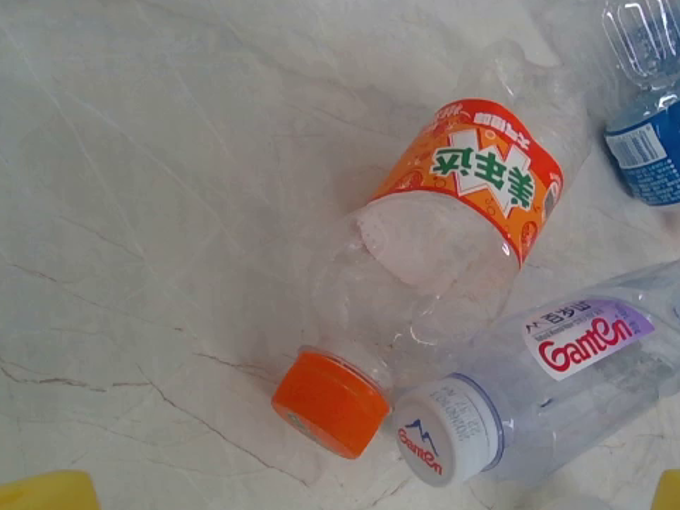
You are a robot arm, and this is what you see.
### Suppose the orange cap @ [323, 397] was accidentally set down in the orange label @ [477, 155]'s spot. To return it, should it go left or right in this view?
Left

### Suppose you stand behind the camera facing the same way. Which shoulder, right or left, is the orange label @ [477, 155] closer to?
Right

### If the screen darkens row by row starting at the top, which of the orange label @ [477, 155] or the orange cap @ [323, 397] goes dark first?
The orange label

